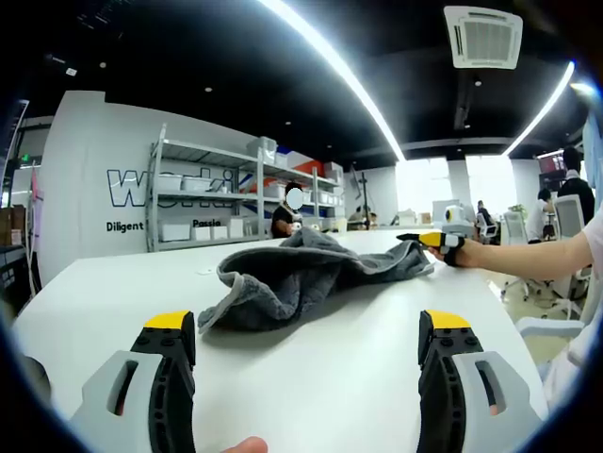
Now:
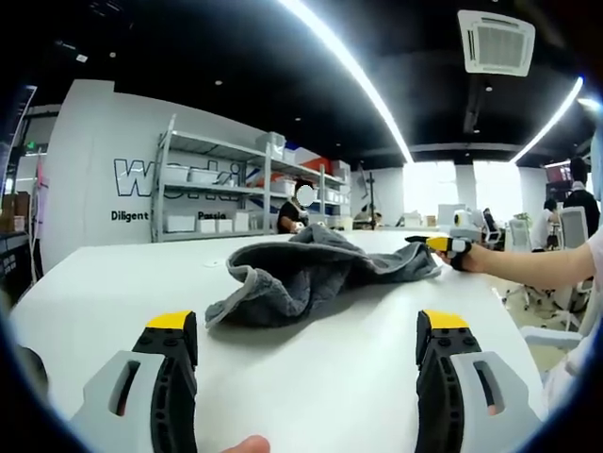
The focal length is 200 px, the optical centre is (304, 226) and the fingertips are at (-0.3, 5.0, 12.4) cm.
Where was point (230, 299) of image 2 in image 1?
[220, 305]
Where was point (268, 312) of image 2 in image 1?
[258, 316]
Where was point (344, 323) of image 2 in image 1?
[336, 324]
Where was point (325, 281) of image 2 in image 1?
[314, 284]
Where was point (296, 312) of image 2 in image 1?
[286, 316]
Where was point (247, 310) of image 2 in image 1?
[236, 314]
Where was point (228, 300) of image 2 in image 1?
[218, 306]
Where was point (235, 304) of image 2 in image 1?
[224, 309]
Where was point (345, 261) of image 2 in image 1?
[334, 264]
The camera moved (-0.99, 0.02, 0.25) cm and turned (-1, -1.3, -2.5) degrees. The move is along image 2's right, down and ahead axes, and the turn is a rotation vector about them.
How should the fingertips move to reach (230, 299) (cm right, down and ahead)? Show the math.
Same point in image 1: (220, 305)
Lens distortion: too large to triangulate
Estimated depth ≈ 15.4 cm
Right of the camera ≈ -6.4 cm
Down from the camera ≈ 6.2 cm
From the fingertips = (right, down, depth) − fingertips = (-6.4, 6.2, 15.4) − (-0.3, 5.0, 12.4) = (-6.1, 1.2, 3.0) cm
If I closed now, would that point be between the fingertips? no
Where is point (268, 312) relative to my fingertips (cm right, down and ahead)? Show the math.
Same point in image 1: (258, 316)
Lens distortion: small
Corrected for the turn = (258, 316) rotated by (1, 1.3, 2.5) degrees = (259, 309)
Parallax in x = 259 − 268 = -9 px, too small to triangulate
Estimated depth ≈ 17.4 cm
Right of the camera ≈ -3.4 cm
Down from the camera ≈ 8.2 cm
From the fingertips = (right, down, depth) − fingertips = (-3.4, 8.2, 17.4) − (-0.3, 5.0, 12.4) = (-3.1, 3.2, 5.0) cm
If I closed now, would that point be between the fingertips? no
